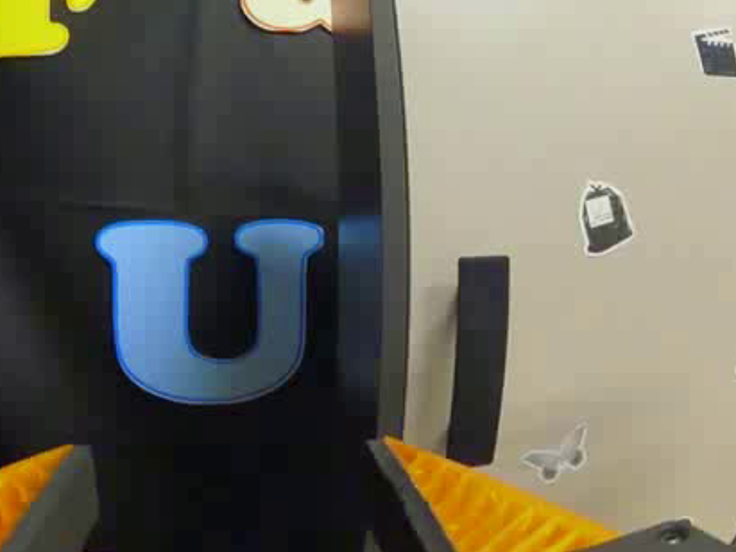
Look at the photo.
**Question:** Pixel [455, 427] is how far from the camera? Tell me briefly.
**Answer:** I'd say 340 millimeters.

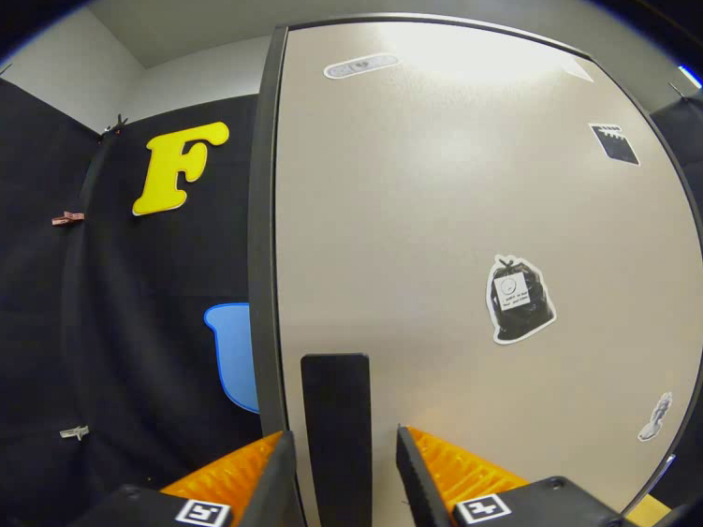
**Question:** Pixel [143, 317] is how far from the camera? Tell me briefly.
**Answer:** I'd say 552 millimeters.

